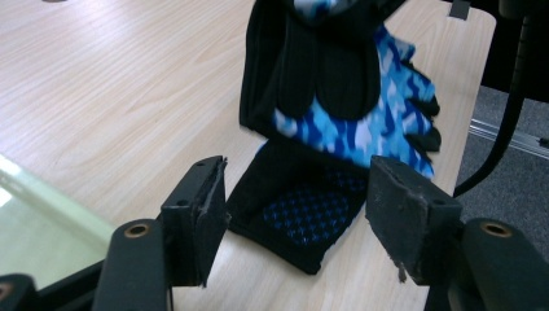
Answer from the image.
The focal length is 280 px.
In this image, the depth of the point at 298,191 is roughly 19 centimetres.
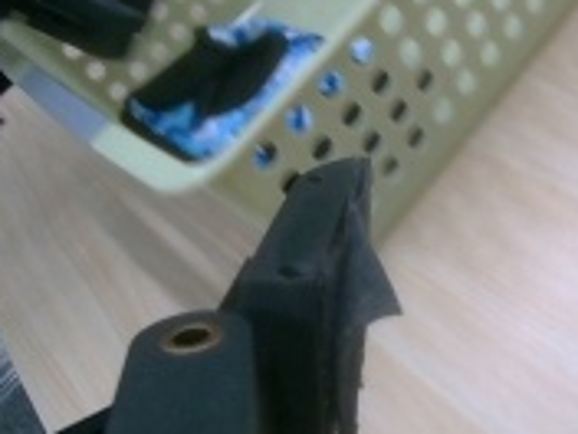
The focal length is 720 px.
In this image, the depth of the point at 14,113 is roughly 49 centimetres.
